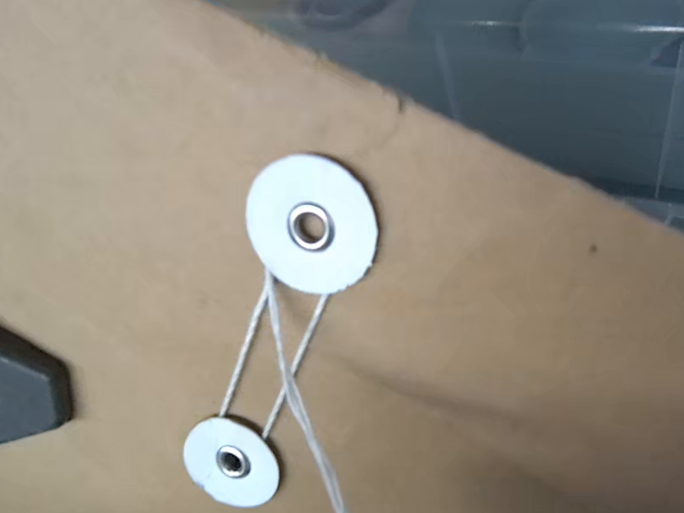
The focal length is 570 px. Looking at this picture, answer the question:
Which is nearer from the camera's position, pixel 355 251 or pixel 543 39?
pixel 355 251

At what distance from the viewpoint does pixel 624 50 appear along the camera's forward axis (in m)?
0.259

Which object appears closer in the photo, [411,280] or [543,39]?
[411,280]

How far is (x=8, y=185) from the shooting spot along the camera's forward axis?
121mm

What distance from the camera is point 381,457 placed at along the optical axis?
11.8 centimetres

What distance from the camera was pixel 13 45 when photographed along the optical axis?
0.356 ft

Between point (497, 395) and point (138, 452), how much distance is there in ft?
0.304

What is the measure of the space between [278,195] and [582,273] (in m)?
0.052

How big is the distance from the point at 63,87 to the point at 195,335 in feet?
0.162

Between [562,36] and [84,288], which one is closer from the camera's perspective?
[84,288]

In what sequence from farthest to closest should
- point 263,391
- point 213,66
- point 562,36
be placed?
point 562,36 → point 263,391 → point 213,66

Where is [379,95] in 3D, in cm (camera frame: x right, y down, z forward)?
(0.6, -2.3, 9.1)

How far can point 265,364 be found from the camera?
11.8 centimetres

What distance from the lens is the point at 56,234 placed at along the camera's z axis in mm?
122

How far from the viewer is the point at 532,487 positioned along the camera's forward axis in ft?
0.354

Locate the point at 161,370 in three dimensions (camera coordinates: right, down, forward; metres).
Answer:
(-0.041, 0.025, 0.128)

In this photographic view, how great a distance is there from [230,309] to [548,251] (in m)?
0.062

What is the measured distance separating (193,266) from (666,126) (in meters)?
0.254

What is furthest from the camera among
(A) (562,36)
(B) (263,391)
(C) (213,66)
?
(A) (562,36)

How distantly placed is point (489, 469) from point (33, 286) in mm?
106

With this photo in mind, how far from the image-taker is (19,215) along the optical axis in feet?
0.403

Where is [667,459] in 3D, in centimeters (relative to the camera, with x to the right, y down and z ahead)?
(5.9, 3.4, 9.6)

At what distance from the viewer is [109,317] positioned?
0.126m
